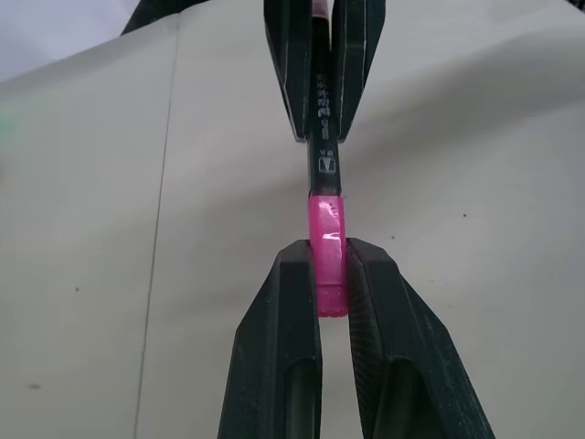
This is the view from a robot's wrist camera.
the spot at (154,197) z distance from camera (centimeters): 30.0
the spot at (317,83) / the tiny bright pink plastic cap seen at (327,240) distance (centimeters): 4.9
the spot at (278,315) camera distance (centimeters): 6.6
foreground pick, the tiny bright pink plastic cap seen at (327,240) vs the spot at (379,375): spot at (379,375)
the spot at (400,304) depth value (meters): 0.069
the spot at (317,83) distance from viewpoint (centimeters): 10.9
